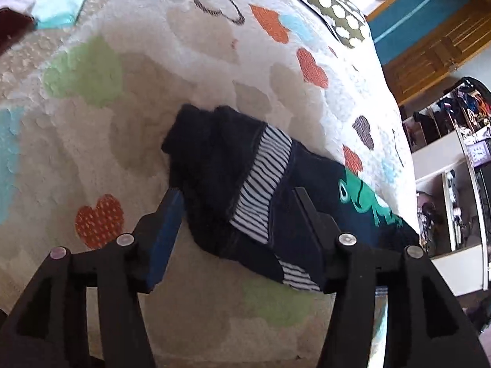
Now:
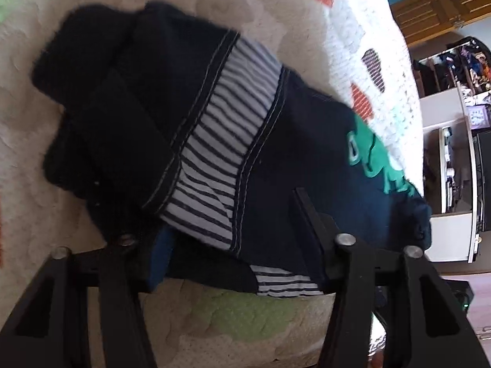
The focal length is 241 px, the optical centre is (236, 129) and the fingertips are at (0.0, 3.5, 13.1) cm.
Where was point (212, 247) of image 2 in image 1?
[258, 241]
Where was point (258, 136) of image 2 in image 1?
[280, 183]
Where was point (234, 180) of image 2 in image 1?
[267, 207]
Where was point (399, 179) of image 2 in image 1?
[387, 214]
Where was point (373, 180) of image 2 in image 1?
[364, 215]
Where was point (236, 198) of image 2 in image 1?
[269, 217]
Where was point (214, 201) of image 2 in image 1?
[257, 217]
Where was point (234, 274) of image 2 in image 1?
[269, 264]
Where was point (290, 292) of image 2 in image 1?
[304, 285]
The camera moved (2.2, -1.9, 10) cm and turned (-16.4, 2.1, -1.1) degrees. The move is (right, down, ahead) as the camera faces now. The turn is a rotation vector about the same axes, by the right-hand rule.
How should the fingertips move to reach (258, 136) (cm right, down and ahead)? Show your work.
Match in image 1: (280, 183)
Lens distortion: small
Without the rotation = (280, 183) rotated by (16.4, -2.1, 1.1) degrees = (270, 114)
Shift in y = 114 − 136 = -22 px
Pixels from centre = 114 − 129 = -15 px
Depth = (focal length × move down − pixels from centre × move ahead) / shift = (241 × (-1.9) − (-15) × 10) / (-22) = (-457.9 − (-150)) / (-22) = -307.9 / (-22) = 14.0 cm
Right of the camera = (x − centre x) × depth / focal length = (258 − 236) × 14.0 / 241 = 1.3 cm
Down from the camera = (y − centre y) × depth / focal length = (136 − 129) × 14.0 / 241 = 0.4 cm
Offset = (right, down, depth) − fingertips = (1.3, 0.4, 14.0) − (0.0, 3.5, 13.1) = (1.3, -3.1, 0.9) cm
Between the fingers? no
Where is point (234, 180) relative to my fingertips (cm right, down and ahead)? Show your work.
Match in image 1: (267, 207)
Lens distortion: too large to triangulate
Depth ≈ 12.7 cm
Right of the camera = (x − centre x) × depth / focal length = (234 − 236) × 12.7 / 241 = -0.1 cm
Down from the camera = (y − centre y) × depth / focal length = (180 − 129) × 12.7 / 241 = 2.7 cm
Offset = (right, down, depth) − fingertips = (-0.1, 2.7, 12.7) − (0.0, 3.5, 13.1) = (-0.1, -0.8, -0.4) cm
Between the fingers? yes
